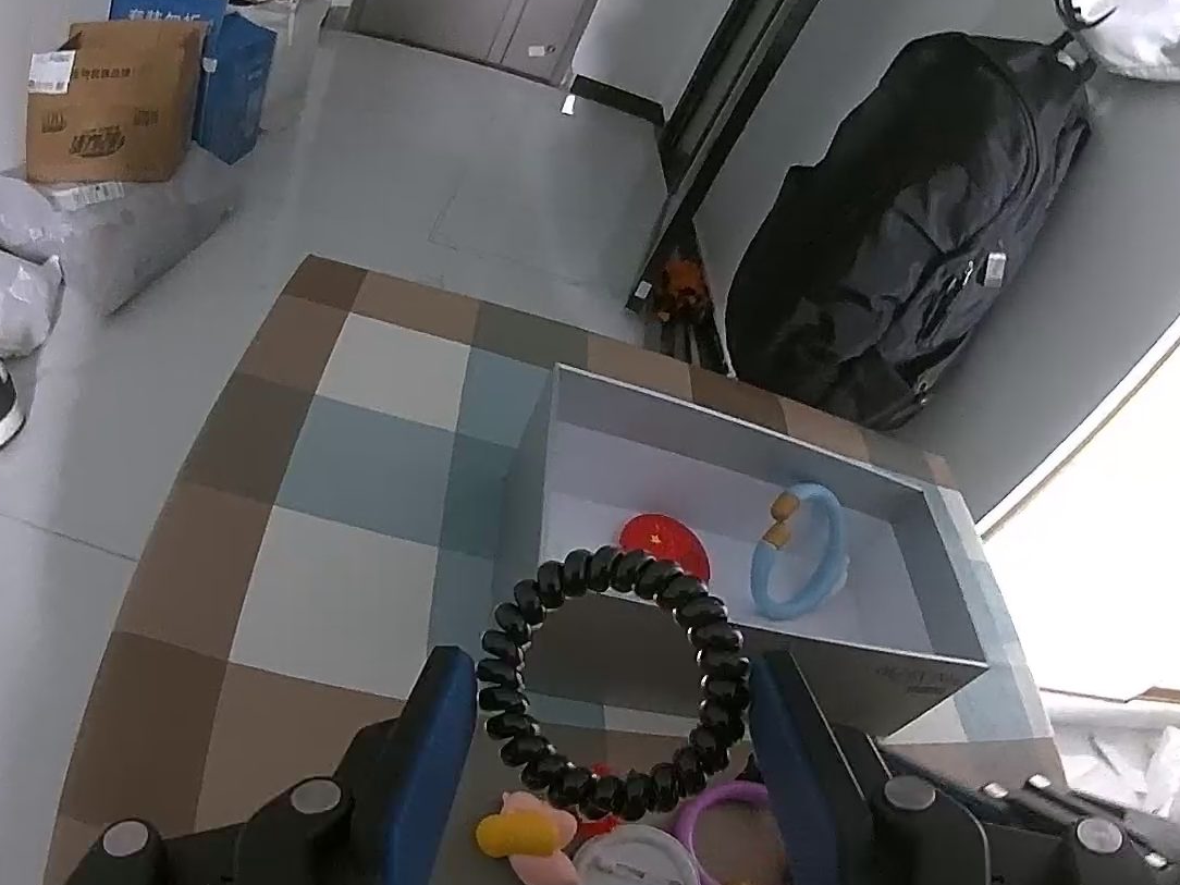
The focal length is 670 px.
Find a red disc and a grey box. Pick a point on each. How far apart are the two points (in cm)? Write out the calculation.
Red disc: at (673, 539), depth ≈ 28.1 cm
Grey box: at (606, 451), depth ≈ 26.5 cm
Difference across the image ≈ 4.5 cm
Depth difference = 28.1 − 26.5 = 1.6 cm
Distance = √(difference across the image² + depth difference²) = √(4.5² + 1.6²) = 4.8 cm
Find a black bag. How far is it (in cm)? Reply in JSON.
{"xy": [884, 249], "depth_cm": 50.1}
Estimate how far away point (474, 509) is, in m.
0.259
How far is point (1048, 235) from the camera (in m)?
0.473
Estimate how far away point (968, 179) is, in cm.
42.9
